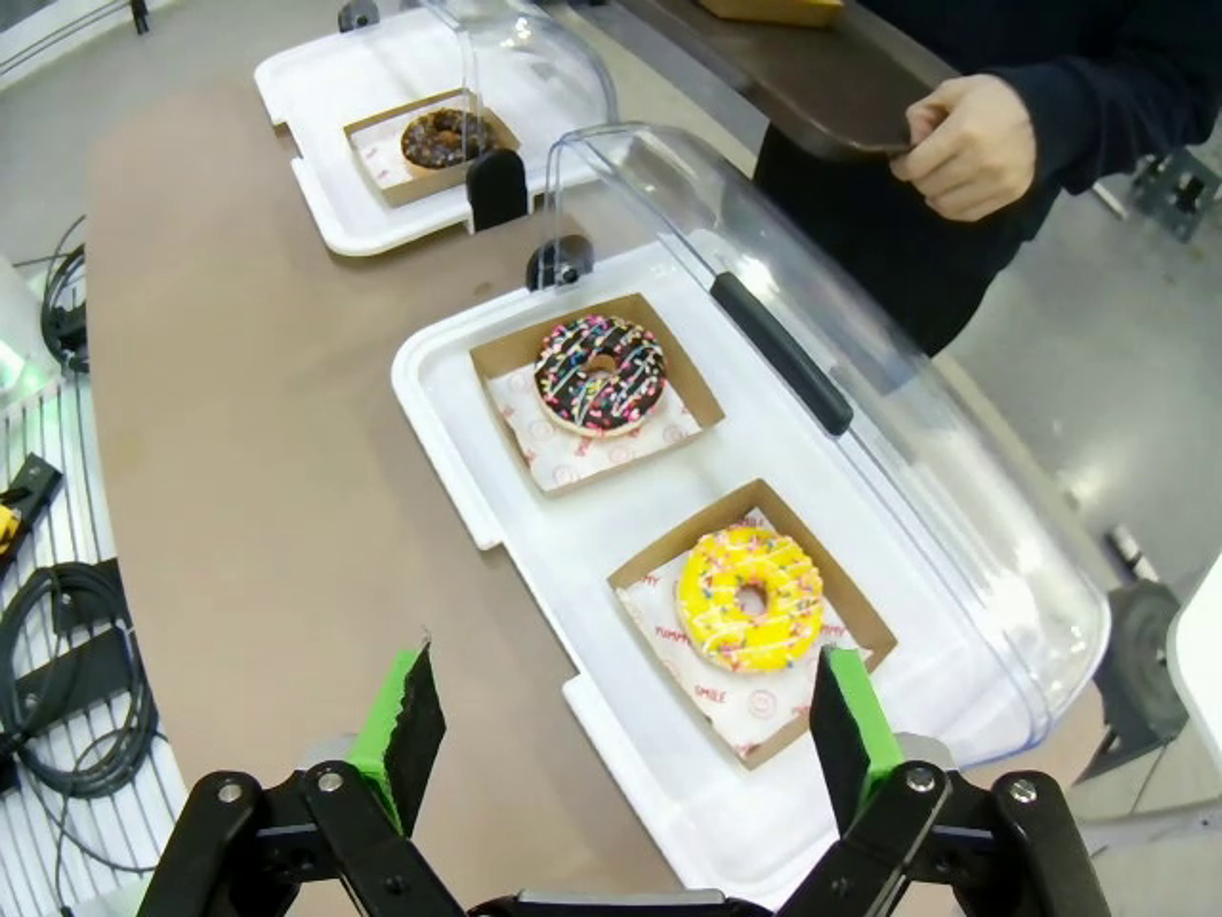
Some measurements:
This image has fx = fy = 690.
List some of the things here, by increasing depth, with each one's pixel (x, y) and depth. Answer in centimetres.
- clear plastic lid: [940, 482]; 28.2 cm
- white plastic tray: [718, 822]; 37.3 cm
- brown cardboard box: [862, 619]; 41.7 cm
- yellow frosted donut: [726, 562]; 41.9 cm
- chocolate donut with sprinkles: [596, 375]; 47.8 cm
- brown cardboard box: [501, 356]; 49.6 cm
- brown cardboard box: [421, 182]; 57.9 cm
- chocolate donut with sprinkles: [440, 138]; 60.5 cm
- white plastic tray: [314, 88]; 68.9 cm

